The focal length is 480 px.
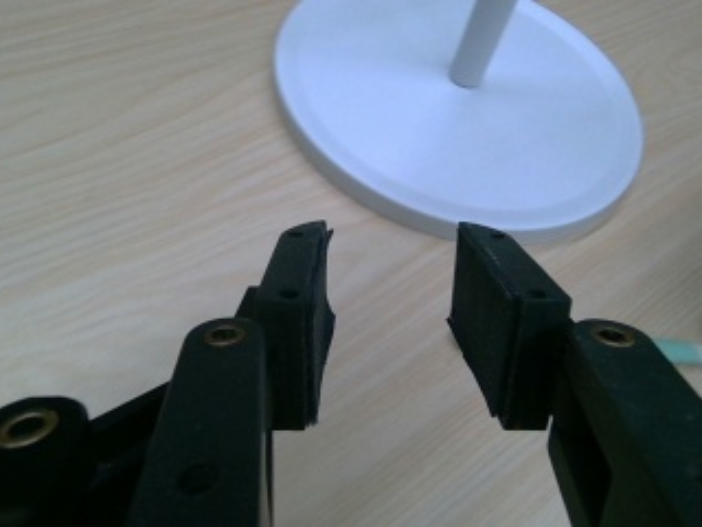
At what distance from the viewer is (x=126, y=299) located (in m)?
0.183

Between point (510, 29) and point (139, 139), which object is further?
point (510, 29)

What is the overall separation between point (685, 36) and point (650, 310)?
0.257m

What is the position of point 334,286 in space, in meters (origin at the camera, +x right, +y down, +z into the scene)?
(-0.007, 0.010, 0.198)

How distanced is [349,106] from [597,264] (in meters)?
0.143

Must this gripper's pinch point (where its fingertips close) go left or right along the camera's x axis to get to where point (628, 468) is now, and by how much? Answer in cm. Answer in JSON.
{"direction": "right", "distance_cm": 2.1}

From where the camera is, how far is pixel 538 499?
0.546ft

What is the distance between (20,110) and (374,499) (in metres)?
0.228

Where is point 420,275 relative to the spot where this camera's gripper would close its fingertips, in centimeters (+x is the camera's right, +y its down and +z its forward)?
(1.8, 0.3, 9.6)

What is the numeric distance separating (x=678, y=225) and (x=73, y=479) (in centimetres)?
28.3

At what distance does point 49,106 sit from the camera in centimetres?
22.6

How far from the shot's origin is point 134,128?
0.226m

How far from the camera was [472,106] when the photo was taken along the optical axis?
0.832 feet

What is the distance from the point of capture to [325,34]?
0.266 meters

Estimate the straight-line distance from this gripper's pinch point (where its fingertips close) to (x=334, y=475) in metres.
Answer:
0.088

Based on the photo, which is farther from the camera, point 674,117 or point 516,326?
point 674,117

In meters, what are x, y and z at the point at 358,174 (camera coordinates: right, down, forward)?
(0.004, -0.040, 0.216)

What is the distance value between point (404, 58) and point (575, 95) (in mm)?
102

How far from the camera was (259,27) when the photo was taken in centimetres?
27.8

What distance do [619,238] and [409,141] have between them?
116mm

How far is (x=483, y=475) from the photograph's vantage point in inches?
6.61

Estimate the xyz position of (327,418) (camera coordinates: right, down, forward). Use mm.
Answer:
(-8, 55, 171)

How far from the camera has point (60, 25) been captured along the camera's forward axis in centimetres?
25.5

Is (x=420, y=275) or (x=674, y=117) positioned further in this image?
(x=674, y=117)

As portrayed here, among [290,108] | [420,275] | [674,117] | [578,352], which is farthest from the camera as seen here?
[674,117]

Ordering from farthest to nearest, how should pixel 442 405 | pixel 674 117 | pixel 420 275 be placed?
pixel 674 117
pixel 420 275
pixel 442 405

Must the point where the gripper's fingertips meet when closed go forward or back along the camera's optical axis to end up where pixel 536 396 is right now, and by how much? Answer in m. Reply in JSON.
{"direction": "back", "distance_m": 0.027}
